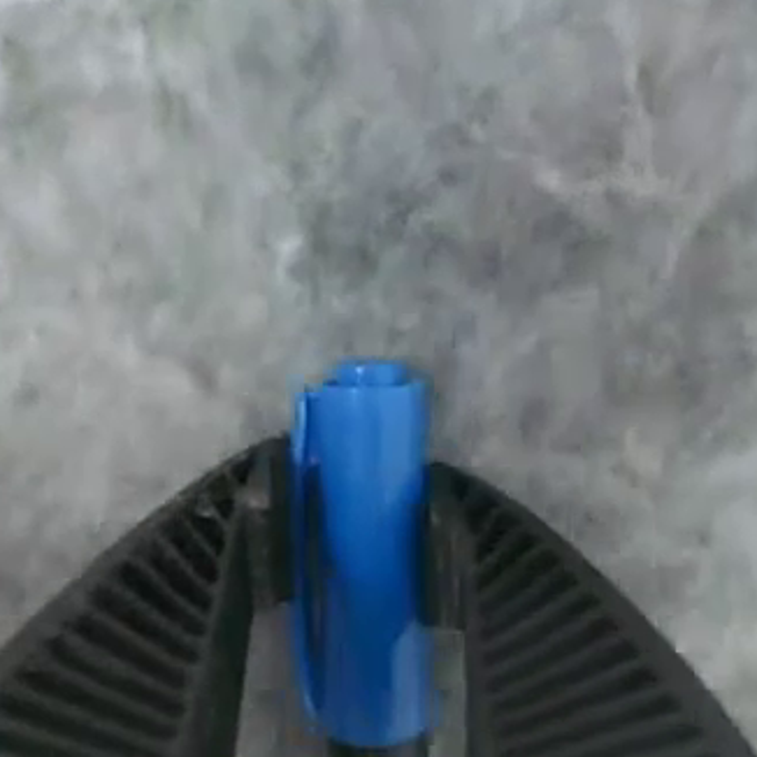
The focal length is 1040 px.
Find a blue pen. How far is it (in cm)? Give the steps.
Location: (363, 649)
Edges: (292, 619), (420, 616)
Size in the image = sqrt((420 - 292)**2 + (619 - 616)**2) = 128 px
Physical size ~ 1.5 cm
Depth = focal length * physical size / size in the image = 1040 * 1.5 / 128 = 12.2 cm
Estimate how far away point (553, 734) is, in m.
0.09
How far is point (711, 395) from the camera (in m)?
0.13
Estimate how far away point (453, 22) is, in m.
0.12
